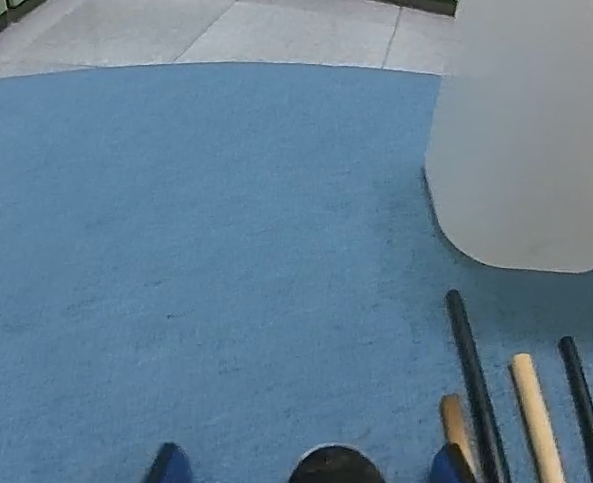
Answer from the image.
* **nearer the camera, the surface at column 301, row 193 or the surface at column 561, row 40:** the surface at column 561, row 40
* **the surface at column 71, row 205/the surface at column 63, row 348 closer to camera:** the surface at column 63, row 348
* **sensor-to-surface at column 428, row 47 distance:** 145.3 cm
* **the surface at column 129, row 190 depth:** 18.5 cm
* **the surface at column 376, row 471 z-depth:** 11.2 cm
